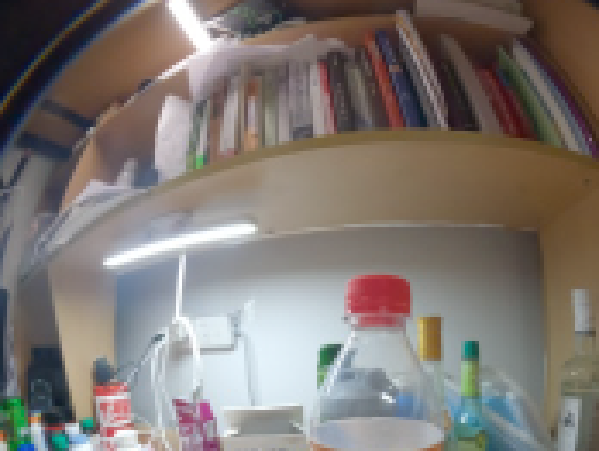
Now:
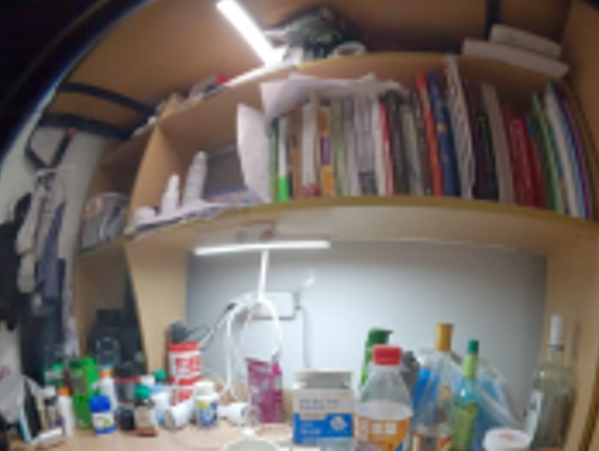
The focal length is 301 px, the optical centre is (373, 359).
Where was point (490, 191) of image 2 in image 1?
[469, 126]
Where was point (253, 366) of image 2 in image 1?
[180, 409]
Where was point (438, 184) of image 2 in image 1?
[396, 119]
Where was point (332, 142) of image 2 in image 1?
[260, 105]
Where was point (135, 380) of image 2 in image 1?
[61, 428]
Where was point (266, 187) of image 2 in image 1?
[182, 170]
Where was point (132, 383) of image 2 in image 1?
[58, 432]
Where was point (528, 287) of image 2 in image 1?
[517, 279]
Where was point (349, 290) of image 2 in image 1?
[297, 306]
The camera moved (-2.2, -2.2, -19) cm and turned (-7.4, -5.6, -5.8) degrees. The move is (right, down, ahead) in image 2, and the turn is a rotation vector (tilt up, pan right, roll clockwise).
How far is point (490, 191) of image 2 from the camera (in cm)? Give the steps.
Same point in image 1: (469, 126)
Lens distortion: too large to triangulate
Estimated depth ~ 39.8 cm
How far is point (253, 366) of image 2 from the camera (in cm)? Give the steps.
Same point in image 1: (180, 409)
Lens distortion: too large to triangulate
Estimated depth ~ 70.5 cm
